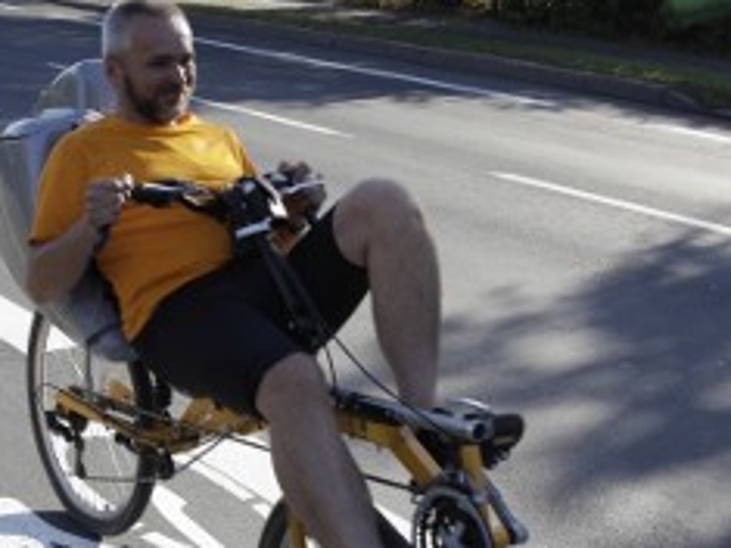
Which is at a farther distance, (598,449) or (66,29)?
(66,29)

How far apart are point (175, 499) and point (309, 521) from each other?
60.8 inches

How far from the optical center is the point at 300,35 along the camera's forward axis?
832 inches

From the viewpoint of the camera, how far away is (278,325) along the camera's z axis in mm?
3493

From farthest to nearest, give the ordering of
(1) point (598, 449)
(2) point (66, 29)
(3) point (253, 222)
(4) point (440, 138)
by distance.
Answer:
(2) point (66, 29)
(4) point (440, 138)
(1) point (598, 449)
(3) point (253, 222)

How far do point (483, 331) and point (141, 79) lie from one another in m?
3.00

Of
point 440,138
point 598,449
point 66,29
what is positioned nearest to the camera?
point 598,449

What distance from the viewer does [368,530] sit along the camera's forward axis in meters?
2.99

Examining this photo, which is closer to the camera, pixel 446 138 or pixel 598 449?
pixel 598 449

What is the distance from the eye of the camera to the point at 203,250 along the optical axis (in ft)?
11.9

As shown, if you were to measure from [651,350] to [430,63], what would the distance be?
41.0 ft

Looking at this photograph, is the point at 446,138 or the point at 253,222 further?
the point at 446,138

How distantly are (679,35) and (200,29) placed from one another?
6917 millimetres

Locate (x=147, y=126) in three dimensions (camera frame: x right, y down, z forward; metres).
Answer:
(-0.60, -0.40, 3.85)

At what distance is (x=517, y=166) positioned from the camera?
1087 cm

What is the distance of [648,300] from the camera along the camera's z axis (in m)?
7.15

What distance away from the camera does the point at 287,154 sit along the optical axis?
10.8m

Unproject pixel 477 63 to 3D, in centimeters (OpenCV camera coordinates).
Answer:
(135, -258, 1799)

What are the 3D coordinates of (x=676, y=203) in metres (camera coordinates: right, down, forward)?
(2.06, -0.45, 9.77)

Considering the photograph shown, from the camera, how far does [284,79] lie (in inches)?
617

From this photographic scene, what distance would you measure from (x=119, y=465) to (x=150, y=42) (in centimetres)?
134

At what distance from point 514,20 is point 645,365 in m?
18.0

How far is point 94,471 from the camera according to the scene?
4.38 meters
